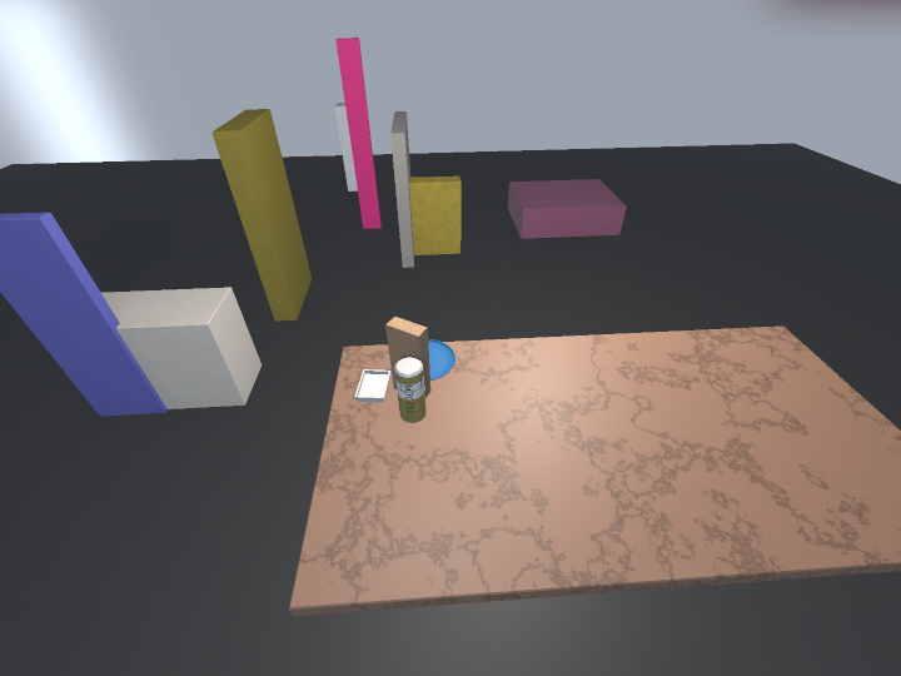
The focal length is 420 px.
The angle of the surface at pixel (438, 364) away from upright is 89 degrees.
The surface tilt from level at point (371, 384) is 0 degrees.
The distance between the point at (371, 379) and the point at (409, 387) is 19 centimeters.
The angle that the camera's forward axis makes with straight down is 51 degrees.
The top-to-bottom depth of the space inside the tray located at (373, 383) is 1 centimeter.
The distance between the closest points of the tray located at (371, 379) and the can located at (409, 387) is 4 centimeters.
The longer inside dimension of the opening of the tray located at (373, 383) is 8 centimeters.
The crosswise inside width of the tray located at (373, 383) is 5 centimeters.
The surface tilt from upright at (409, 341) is 1 degree.
